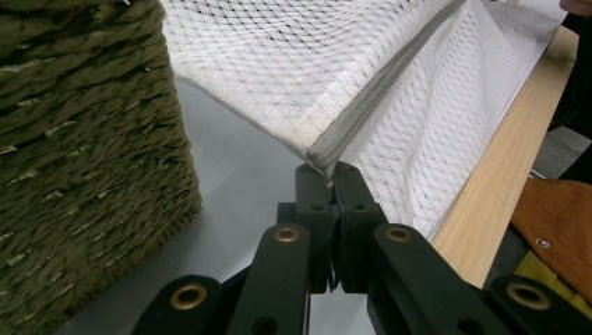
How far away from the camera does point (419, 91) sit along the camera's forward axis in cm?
19.0

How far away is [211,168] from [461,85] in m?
0.191

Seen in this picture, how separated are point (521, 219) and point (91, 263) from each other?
1.080 ft

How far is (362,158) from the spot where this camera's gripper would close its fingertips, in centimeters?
5.6

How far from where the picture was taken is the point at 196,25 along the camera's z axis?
168 millimetres

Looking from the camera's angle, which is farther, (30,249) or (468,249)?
(468,249)

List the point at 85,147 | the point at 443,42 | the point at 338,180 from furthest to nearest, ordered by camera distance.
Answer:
the point at 443,42 → the point at 338,180 → the point at 85,147

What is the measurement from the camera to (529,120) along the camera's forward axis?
28.1 centimetres

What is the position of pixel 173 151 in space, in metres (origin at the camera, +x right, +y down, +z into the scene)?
(-0.040, -0.005, 0.100)

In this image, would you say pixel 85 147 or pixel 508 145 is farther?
pixel 508 145

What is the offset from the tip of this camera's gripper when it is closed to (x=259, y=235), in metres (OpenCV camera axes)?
(-0.029, 0.027, 0.042)

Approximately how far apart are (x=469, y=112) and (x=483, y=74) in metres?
0.057

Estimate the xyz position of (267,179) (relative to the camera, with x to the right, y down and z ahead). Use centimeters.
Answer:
(-1.6, 0.7, 17.4)

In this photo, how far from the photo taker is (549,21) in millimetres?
347

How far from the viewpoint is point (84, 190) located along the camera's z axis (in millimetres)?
83

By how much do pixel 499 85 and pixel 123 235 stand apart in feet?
1.029

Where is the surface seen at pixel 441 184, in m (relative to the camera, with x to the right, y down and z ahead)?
(0.092, 0.011, 0.191)

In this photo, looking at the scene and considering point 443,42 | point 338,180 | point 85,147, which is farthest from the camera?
point 443,42

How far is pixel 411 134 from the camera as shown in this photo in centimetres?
18.1

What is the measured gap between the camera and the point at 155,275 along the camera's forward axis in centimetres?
13.5

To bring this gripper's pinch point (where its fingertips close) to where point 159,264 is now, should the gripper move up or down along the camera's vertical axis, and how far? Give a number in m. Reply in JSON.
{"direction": "down", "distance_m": 0.037}

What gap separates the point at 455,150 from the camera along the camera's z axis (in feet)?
0.668

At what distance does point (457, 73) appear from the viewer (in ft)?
0.754

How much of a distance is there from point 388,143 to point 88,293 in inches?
6.19

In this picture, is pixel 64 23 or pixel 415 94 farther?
pixel 415 94

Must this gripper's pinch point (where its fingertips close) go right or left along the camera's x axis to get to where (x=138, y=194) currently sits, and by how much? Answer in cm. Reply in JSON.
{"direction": "left", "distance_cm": 6.3}

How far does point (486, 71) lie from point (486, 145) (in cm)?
6.5
